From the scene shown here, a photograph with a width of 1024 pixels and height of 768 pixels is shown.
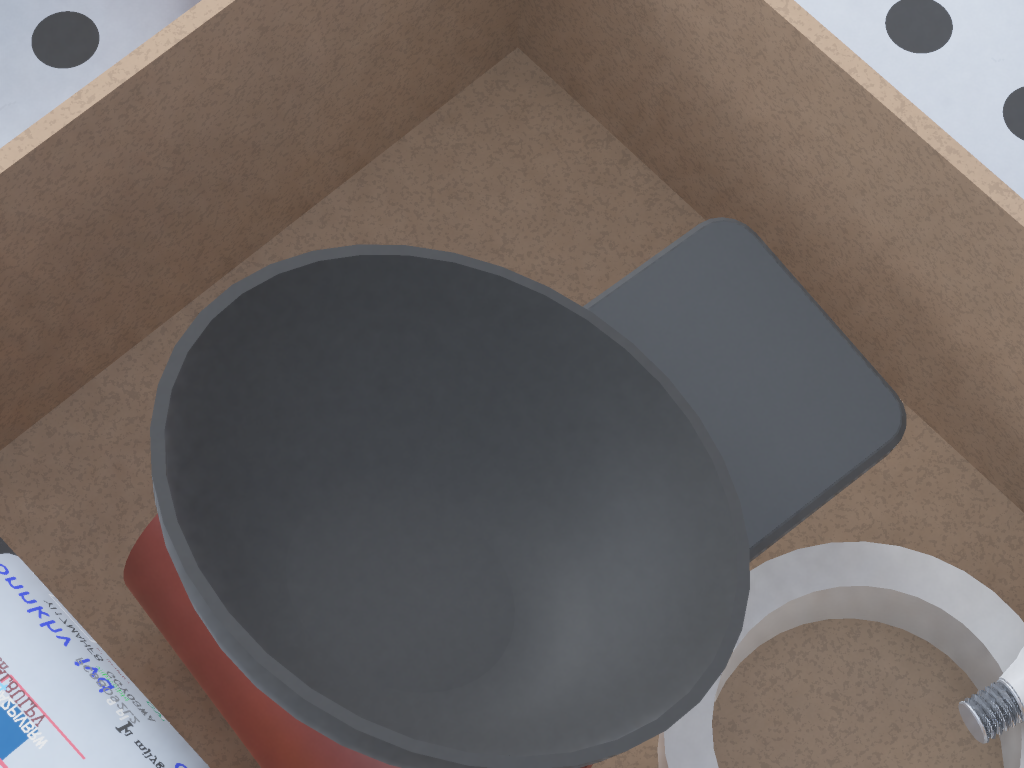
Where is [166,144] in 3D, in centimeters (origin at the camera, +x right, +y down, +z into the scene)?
(-8.5, -5.9, 62.1)

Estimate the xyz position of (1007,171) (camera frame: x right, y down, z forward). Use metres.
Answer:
(0.141, -0.061, 0.715)

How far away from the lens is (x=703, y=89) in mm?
652

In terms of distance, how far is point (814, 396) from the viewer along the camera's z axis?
0.603 meters

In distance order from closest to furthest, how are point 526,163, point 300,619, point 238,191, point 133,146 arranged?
1. point 300,619
2. point 133,146
3. point 238,191
4. point 526,163

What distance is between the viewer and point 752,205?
2.212 feet

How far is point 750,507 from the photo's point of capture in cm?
59.0

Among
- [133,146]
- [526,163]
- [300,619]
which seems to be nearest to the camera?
[300,619]

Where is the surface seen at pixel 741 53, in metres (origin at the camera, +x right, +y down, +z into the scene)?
(0.057, -0.082, 0.623)

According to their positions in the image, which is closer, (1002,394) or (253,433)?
(253,433)

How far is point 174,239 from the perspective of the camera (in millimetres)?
659

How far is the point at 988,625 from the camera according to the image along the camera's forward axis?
628 mm

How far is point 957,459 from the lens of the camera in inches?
26.51

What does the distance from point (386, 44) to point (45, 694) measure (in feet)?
0.747

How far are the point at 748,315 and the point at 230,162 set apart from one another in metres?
0.143

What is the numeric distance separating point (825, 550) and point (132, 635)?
0.180 m

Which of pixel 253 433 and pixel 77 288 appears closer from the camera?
pixel 253 433

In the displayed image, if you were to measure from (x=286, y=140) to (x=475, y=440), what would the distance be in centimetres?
12.5

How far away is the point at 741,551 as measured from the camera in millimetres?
546

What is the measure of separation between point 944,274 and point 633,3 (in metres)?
0.110

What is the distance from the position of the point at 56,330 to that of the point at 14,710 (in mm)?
162

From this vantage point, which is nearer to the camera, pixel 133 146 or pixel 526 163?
pixel 133 146

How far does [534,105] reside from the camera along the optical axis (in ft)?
2.362
